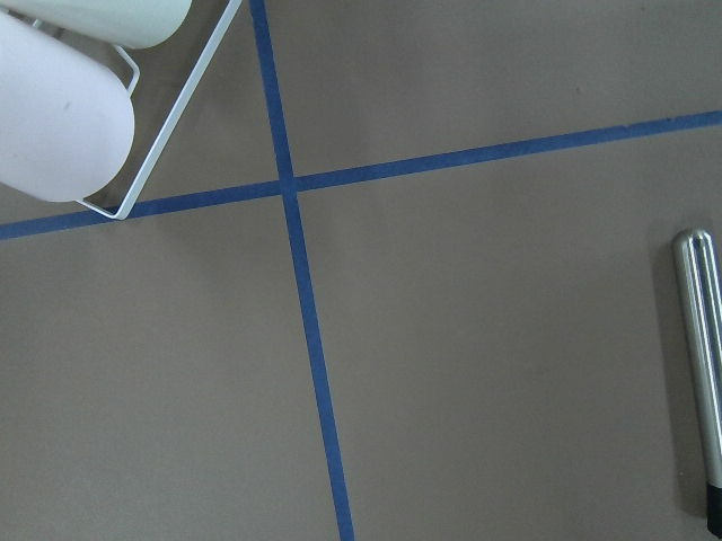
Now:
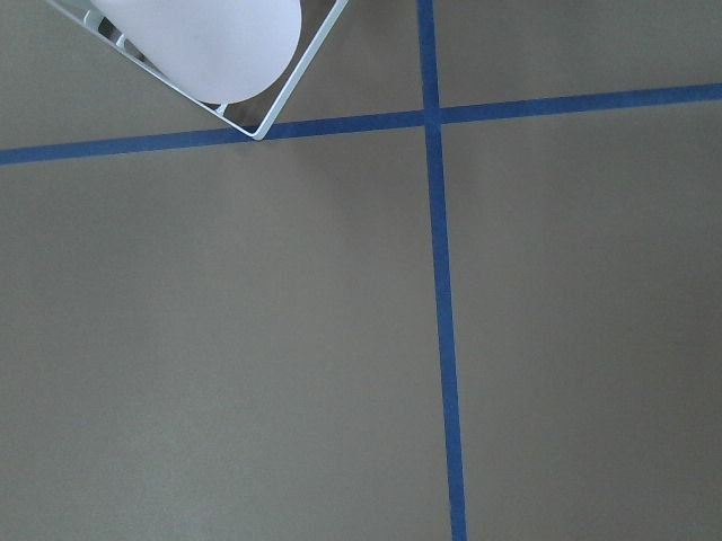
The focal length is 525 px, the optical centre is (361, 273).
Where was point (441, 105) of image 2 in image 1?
[295, 174]
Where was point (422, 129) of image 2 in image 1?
[280, 197]
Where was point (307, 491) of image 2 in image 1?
out of view
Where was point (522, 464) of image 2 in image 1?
[406, 501]
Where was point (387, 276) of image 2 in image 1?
[261, 338]
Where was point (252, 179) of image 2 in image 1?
[118, 257]
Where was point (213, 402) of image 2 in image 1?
[99, 482]
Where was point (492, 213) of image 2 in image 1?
[352, 270]
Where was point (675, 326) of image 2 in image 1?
[525, 356]
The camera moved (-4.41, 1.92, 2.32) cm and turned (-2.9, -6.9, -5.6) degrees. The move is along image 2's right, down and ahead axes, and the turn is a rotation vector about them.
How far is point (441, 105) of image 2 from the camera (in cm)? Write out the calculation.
In image 1: (295, 174)
Lens distortion: small
Corrected for the turn = (295, 174) rotated by (2.9, 6.9, 5.6) degrees = (369, 144)
Shift in x = 369 − 441 = -72 px
Pixels from centre = 369 − 361 = 8 px
Depth = (focal length × move right − pixels from centre × move ahead) ÷ shift = (525 × (-4.41) − 8 × 2.32) ÷ (-72) = (-2315.25 − 18.56) ÷ (-72) = -2333.81 ÷ (-72) = 32.4 cm
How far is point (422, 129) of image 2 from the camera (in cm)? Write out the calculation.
In image 1: (280, 197)
Lens distortion: small
Corrected for the turn = (280, 197) rotated by (2.9, 6.9, 5.6) degrees = (352, 166)
Shift in x = 352 − 422 = -70 px
Pixels from centre = 352 − 361 = -9 px
Depth = (focal length × move right − pixels from centre × move ahead) ÷ shift = (525 × (-4.41) − (-9) × 2.32) ÷ (-70) = (-2315.25 − (-20.88)) ÷ (-70) = -2294.37 ÷ (-70) = 32.8 cm
